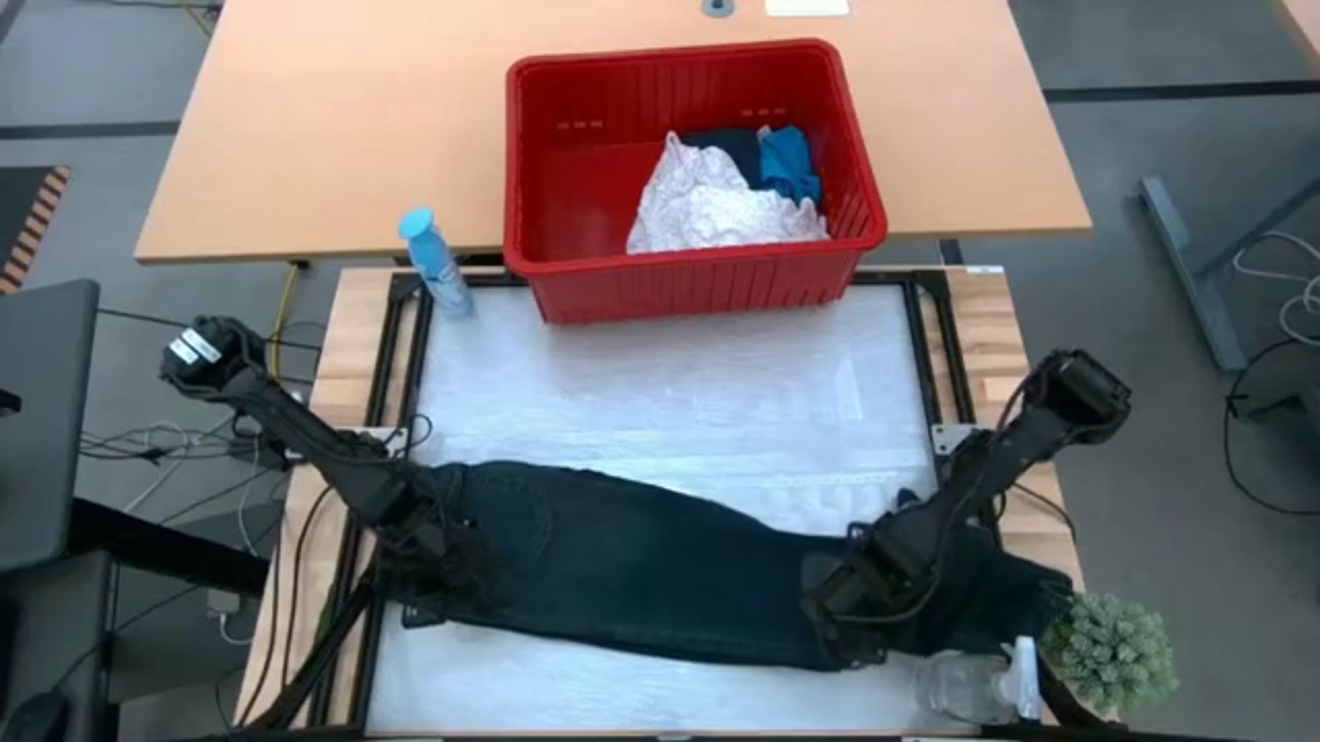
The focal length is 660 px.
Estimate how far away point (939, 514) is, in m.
0.678
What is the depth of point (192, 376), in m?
0.704
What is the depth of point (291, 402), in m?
0.710
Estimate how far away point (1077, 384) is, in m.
0.668
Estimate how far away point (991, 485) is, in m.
0.657
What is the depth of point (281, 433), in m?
0.705
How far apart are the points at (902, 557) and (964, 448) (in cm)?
28.6
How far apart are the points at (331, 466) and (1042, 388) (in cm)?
76.0
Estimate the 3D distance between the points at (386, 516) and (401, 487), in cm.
3.6
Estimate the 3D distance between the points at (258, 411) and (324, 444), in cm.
7.4
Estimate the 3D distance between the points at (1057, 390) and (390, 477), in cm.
73.6
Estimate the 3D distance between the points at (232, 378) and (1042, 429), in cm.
86.2
